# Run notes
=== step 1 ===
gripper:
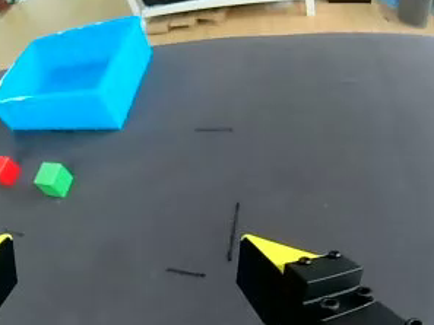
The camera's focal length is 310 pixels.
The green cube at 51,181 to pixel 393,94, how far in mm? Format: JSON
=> {"answer_mm": 420}
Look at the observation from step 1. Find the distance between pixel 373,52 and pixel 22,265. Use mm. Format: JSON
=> {"answer_mm": 520}
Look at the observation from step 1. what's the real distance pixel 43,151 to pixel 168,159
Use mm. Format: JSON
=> {"answer_mm": 196}
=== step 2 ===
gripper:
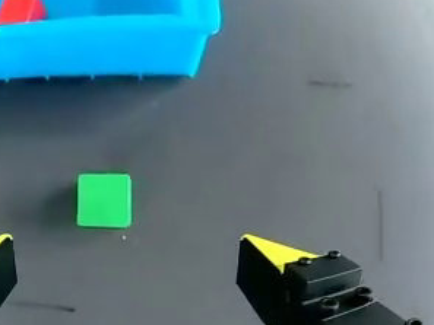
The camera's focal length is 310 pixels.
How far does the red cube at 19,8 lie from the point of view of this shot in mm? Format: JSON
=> {"answer_mm": 168}
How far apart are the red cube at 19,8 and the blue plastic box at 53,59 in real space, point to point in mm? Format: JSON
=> {"answer_mm": 59}
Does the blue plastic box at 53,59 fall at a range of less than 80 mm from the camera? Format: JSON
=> {"answer": false}
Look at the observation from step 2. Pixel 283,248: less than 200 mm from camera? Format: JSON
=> {"answer": true}
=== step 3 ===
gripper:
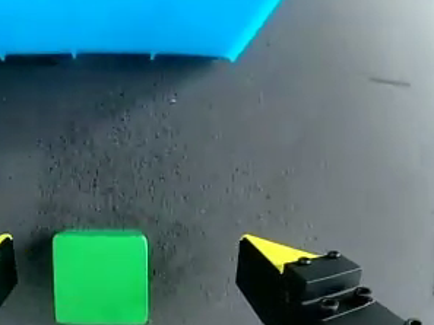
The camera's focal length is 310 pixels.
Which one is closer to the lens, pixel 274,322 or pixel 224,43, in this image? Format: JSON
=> {"answer": "pixel 274,322"}
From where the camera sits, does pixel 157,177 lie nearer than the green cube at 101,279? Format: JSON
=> {"answer": false}
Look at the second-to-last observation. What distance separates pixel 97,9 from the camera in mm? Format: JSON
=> {"answer_mm": 211}
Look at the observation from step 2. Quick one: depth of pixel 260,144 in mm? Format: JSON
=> {"answer_mm": 219}
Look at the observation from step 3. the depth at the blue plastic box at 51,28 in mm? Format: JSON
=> {"answer_mm": 94}
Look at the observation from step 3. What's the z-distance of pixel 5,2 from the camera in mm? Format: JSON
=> {"answer_mm": 71}
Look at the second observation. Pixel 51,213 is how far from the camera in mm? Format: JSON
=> {"answer_mm": 180}
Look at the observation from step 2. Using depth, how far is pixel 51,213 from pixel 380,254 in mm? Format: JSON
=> {"answer_mm": 254}
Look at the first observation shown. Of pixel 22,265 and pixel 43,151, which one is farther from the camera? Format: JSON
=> {"answer": "pixel 43,151"}
